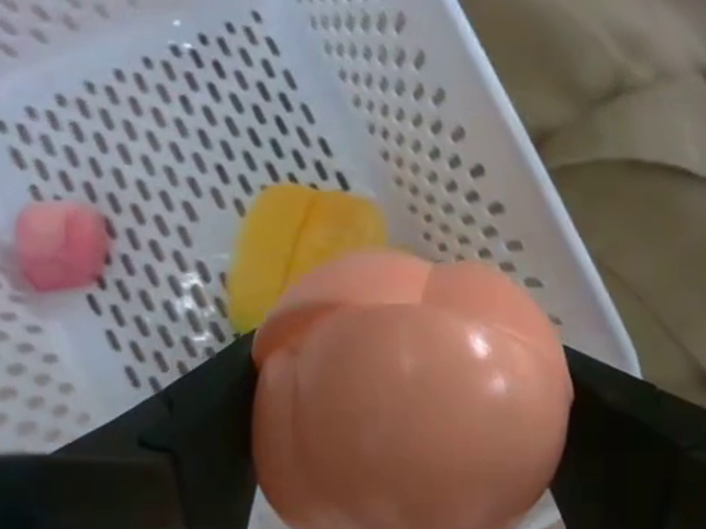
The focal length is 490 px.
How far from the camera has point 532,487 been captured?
0.250 ft

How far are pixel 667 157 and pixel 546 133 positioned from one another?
0.132 ft

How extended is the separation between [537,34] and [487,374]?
0.496 ft

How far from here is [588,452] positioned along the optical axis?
7.7cm

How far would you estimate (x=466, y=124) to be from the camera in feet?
0.418

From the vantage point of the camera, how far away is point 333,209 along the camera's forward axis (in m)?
0.155

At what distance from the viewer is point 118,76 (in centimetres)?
18.0

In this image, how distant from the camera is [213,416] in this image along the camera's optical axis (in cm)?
7.1

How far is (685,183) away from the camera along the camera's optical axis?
0.565 feet

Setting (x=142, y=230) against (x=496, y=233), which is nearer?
(x=496, y=233)

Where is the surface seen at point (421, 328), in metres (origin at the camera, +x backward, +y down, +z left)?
(-0.074, 0.010, -0.010)

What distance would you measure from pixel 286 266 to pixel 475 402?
0.297 feet

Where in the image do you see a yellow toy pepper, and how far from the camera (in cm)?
(298,248), 15.1 cm

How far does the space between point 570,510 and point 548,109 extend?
0.143m

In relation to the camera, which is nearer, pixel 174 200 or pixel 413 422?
pixel 413 422

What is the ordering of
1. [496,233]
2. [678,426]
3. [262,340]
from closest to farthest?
1. [678,426]
2. [262,340]
3. [496,233]

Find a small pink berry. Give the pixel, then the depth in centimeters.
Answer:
[59,244], 16.0 centimeters

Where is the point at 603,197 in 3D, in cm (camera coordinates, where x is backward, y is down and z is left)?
(-18.2, -2.5, -9.4)

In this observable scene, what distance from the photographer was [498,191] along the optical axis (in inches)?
5.07
